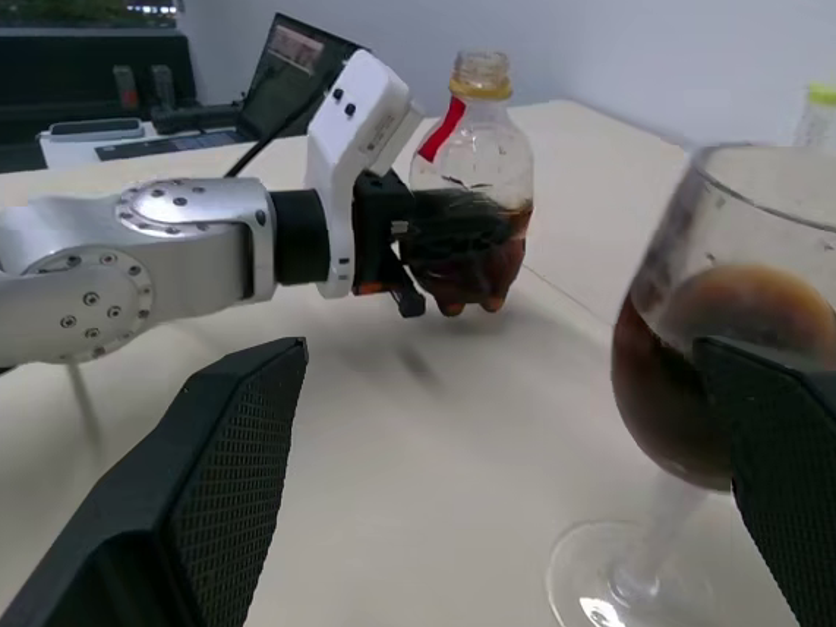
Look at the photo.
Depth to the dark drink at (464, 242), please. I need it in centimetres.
32.8 centimetres
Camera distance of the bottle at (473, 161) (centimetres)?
31.9 centimetres
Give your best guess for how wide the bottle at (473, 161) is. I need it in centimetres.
7.2 centimetres
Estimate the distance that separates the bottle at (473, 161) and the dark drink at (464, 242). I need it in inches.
1.8 inches
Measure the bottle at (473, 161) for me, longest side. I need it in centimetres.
15.1 centimetres
